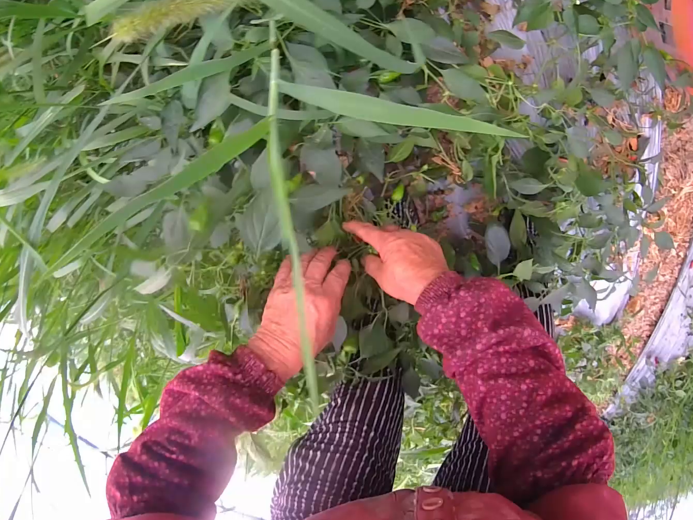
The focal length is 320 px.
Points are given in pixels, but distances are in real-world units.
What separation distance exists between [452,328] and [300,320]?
5.65 inches

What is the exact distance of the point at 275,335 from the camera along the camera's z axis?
11.89 inches

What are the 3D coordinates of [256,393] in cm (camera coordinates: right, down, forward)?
(-8.2, 12.4, 26.8)

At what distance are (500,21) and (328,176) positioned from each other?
362mm

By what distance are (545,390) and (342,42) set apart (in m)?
0.282

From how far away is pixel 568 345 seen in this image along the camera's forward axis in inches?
32.35

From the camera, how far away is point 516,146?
40.0 centimetres

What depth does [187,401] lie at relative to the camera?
10.45 inches

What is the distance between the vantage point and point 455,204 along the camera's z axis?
2.053 feet

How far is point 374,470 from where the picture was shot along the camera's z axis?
1.176ft

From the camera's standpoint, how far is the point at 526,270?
1.276ft

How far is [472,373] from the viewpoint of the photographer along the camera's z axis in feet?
0.846

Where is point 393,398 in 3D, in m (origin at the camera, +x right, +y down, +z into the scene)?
(0.067, 0.190, 0.408)

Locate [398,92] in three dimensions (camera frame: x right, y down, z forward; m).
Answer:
(0.061, -0.188, 0.322)

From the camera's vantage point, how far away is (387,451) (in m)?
0.382

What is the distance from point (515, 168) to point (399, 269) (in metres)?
0.269
